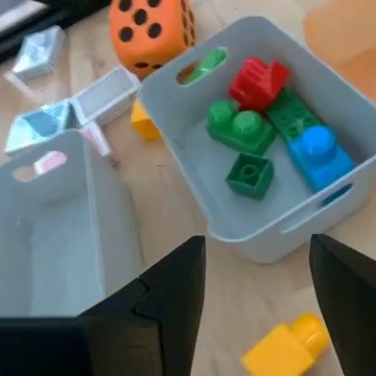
1. to reach the yellow brick near (285, 345) the gripper should move how much each direction in its frame
[cm] Round it. Leave out the unit. Use signs: + is right and down and forward.
3, 11, 7
2. to reach the tray near (354, 115) the gripper should move how much each direction in its frame
[cm] Round it. Leave out the unit. Count right and down and forward as positive.
8, -2, 15
